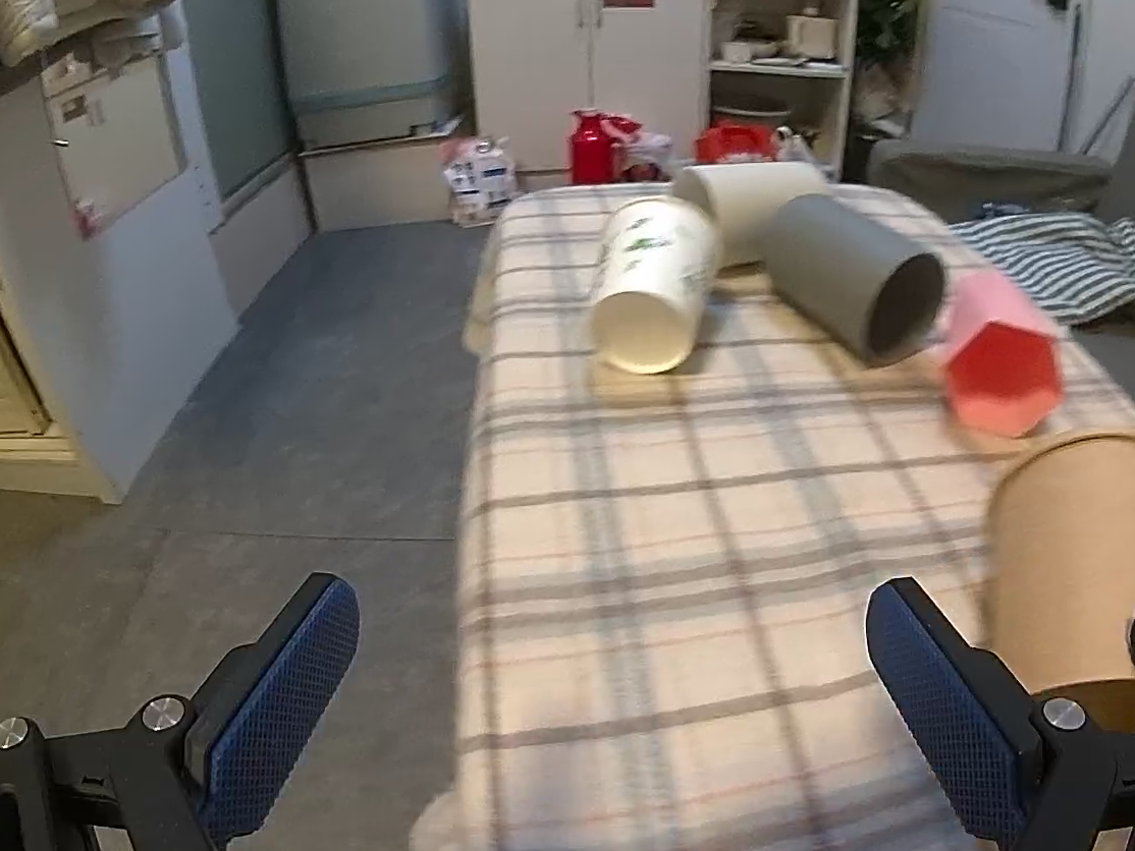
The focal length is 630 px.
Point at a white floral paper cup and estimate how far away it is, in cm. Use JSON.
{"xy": [655, 298], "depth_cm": 29.4}
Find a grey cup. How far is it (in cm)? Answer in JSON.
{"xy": [859, 288], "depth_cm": 30.4}
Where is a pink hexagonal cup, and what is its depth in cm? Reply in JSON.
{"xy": [1002, 359], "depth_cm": 27.0}
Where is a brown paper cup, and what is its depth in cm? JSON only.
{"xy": [1088, 553], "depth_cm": 14.2}
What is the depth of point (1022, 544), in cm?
17.0
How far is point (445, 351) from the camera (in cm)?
127.4
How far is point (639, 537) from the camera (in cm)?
24.2
